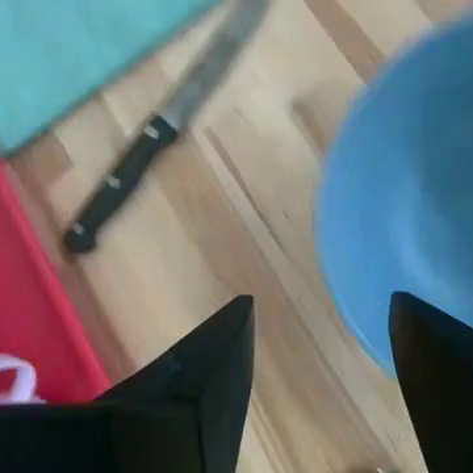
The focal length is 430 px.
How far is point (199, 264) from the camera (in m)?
0.257
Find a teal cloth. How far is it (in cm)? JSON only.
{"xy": [37, 51], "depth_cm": 28.5}
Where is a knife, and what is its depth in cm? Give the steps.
Pixel: (168, 122)
Edges: (153, 114), (179, 134)
Apparent size = sqrt((179 - 153)^2 + (134 - 114)^2) = 33 px
Real size ≈ 2.0 cm
Distance from the camera = focal length * real size / apparent size = 430 * 2.0 / 33 = 26.1 cm
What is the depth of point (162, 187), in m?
0.264
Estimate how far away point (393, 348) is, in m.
0.099
